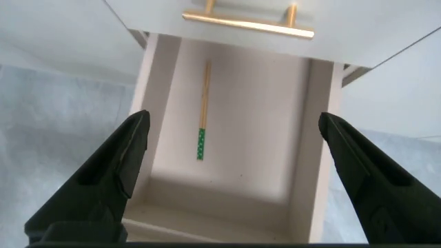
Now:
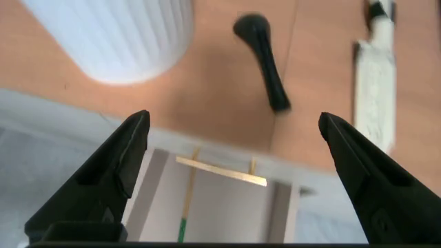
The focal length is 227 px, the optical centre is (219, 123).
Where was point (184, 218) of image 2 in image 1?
[202, 128]
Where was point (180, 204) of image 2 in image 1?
[194, 113]
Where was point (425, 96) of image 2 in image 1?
out of view
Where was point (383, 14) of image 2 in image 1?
out of view
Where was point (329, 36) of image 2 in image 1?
out of view
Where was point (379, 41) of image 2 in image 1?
out of view
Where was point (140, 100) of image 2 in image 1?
out of view
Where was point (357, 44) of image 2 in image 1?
out of view
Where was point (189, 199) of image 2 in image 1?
[204, 107]
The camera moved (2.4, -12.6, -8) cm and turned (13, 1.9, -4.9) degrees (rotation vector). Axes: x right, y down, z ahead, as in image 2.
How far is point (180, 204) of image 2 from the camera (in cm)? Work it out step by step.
Match in image 1: (194, 113)
Lens distortion: small
Without the rotation = (194, 113) rotated by (-13, -1.9, 4.9) degrees = (185, 162)
Disparity in y = 162 - 204 = -42 px
Pixels from centre = 162 - 123 = 39 px
Depth = (focal length × move down - pixels from centre × move ahead) / disparity = (227 × (-12.6) - 39 × (-8)) / (-42) = (-2860.2 - (-312)) / (-42) = -2548.2 / (-42) = 60.7 cm
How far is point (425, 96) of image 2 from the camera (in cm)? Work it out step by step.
Match in image 1: out of view, so can't triangulate
Estimated depth ≈ 29.2 cm
